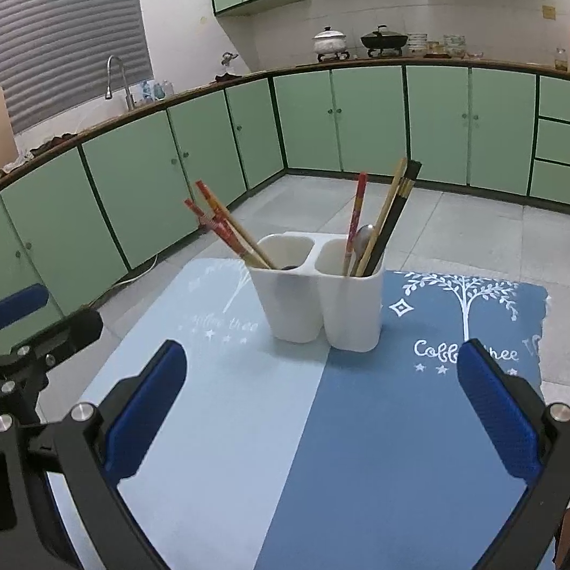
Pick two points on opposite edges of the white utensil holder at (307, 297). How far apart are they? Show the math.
Actual size ~ 14.0 cm
Opposite edges: (255, 288), (380, 295)
Size in pixels = sqrt((380 - 255)**2 + (295 - 288)**2) = 125 px
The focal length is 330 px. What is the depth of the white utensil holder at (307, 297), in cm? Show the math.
Distance = focal length * actual size / size in pixels = 330 * 14.0 / 125 = 37.0 cm
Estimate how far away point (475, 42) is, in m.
1.67
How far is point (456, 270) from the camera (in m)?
1.27
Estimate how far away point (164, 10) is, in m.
1.66
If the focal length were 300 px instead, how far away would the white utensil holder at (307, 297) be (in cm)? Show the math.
Distance = focal length * actual size / size in pixels = 300 * 14.0 / 125 = 33.6 cm
